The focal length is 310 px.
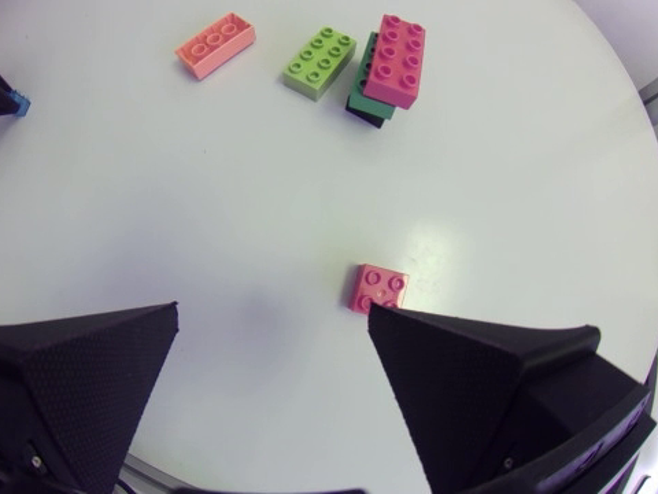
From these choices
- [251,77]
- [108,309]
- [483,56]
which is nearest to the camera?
[108,309]

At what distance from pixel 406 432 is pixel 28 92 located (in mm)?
529

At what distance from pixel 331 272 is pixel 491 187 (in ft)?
0.49

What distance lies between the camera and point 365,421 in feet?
0.67

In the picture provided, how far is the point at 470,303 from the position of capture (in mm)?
220

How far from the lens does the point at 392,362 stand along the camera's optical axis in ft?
0.33

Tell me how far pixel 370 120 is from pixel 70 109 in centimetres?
28.8

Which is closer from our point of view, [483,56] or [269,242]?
[269,242]

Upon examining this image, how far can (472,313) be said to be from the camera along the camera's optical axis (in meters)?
0.22

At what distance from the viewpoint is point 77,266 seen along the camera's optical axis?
0.20 metres

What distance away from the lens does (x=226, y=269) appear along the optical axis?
20.8 cm

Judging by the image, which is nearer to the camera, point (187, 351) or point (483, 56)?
point (187, 351)

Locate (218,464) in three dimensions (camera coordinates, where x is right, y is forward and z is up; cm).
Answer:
(-7.8, 19.3, -17.5)

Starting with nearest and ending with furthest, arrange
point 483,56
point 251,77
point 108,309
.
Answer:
point 108,309, point 251,77, point 483,56

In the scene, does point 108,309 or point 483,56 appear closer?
point 108,309

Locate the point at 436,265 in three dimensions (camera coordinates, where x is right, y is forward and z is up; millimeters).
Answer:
(79, 220, -14)

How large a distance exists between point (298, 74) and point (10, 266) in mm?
332

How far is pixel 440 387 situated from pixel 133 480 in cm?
26.8

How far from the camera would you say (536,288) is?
22.6 cm

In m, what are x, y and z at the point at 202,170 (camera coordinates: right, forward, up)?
(-0.093, 0.212, 0.056)

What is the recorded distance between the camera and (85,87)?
8.29 inches

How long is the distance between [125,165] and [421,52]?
238mm

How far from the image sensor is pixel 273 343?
20.6cm
